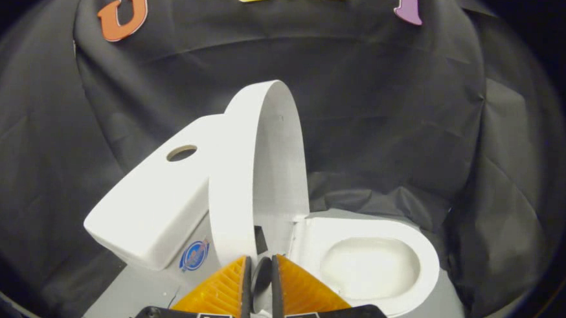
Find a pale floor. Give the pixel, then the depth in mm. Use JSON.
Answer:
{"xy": [129, 295], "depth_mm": 580}

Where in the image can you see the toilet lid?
[258, 166]

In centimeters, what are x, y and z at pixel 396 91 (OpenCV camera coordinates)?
(51.1, -35.3, 78.4)

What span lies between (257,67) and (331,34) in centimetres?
34.3

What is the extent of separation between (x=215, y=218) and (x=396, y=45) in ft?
3.057

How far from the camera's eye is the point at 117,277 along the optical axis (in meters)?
0.654

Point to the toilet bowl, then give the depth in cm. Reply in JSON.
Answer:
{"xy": [371, 263], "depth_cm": 53.7}

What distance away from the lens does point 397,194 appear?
3.570 ft

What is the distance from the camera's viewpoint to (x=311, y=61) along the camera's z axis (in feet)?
2.437

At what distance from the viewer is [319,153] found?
1.029 metres

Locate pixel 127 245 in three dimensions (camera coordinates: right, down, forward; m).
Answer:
(-0.145, 0.090, 0.138)

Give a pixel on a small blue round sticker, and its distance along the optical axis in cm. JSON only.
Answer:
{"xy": [193, 256], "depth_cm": 19.4}

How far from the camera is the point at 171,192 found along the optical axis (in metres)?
0.206

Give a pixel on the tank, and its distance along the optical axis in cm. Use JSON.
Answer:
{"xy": [154, 206], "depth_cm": 18.6}

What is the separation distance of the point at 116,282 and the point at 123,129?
99.7 centimetres

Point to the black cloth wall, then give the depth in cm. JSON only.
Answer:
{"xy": [394, 101], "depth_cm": 81.8}

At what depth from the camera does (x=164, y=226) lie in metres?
0.162

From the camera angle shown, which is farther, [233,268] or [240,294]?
[233,268]

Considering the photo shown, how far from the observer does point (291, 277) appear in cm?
10.4

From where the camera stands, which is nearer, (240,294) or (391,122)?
(240,294)

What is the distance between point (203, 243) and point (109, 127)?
114.5cm

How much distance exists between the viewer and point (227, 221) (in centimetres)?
12.8

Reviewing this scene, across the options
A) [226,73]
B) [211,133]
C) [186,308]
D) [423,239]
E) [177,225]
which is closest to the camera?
[186,308]
